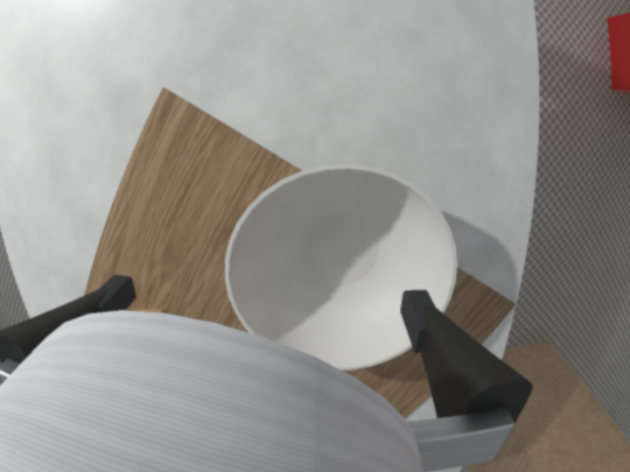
The distance separating the bowl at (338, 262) from the fingertips is 18.4 centimetres.
Moving straight along its axis, the tool tip reaches the level of the spot at (168, 171) after 17.3 centimetres.
Depth aside, aligning with the spot at (168, 171) needs a move of 11.1 centimetres to the left and 1.3 centimetres up.
